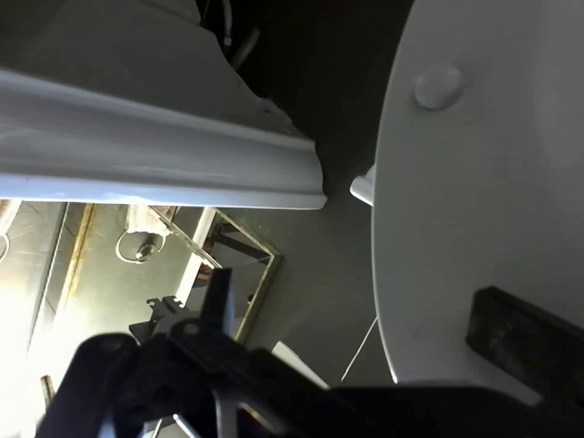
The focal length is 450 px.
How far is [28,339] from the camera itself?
1.321m

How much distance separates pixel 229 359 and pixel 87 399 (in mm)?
29

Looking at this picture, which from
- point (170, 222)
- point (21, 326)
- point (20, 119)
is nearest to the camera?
point (20, 119)

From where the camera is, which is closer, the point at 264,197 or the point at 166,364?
the point at 166,364

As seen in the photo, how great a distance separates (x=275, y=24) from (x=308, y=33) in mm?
75

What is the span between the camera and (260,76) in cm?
76.4

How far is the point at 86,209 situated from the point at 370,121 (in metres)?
0.820

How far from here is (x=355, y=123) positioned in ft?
2.135

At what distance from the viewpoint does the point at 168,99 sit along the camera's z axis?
1.795ft

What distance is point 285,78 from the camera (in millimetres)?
731

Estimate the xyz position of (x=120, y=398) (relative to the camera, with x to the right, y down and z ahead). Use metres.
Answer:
(-0.037, 0.039, 0.095)

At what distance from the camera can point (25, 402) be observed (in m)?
1.389

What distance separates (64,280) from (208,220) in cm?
61.6

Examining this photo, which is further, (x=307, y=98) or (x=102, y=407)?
(x=307, y=98)

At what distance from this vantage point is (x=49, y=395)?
4.286ft

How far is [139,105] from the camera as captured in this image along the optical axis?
0.490 m

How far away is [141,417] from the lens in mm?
112

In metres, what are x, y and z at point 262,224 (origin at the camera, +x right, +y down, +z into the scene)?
(-0.051, 0.010, 0.765)

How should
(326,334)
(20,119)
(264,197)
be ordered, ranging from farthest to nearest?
(326,334)
(264,197)
(20,119)

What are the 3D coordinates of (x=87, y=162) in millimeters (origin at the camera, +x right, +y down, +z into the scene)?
(-198, -55, 424)

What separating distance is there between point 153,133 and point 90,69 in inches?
3.78

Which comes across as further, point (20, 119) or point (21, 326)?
point (21, 326)

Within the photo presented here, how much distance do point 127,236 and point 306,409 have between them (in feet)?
4.460
